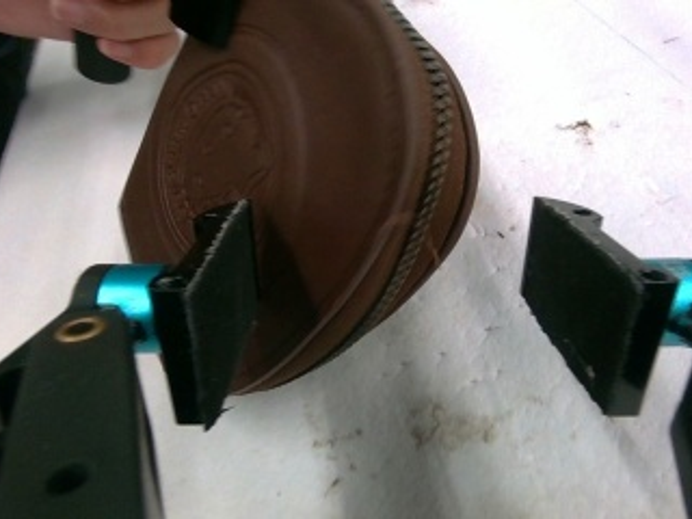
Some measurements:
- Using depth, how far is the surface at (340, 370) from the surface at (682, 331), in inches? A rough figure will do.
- 3in
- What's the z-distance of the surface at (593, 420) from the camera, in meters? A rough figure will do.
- 0.11m
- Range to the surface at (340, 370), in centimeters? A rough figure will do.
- 14cm
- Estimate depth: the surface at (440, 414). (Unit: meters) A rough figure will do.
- 0.12m
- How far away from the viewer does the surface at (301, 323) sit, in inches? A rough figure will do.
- 4in
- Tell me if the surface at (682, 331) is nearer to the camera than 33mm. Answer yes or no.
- No
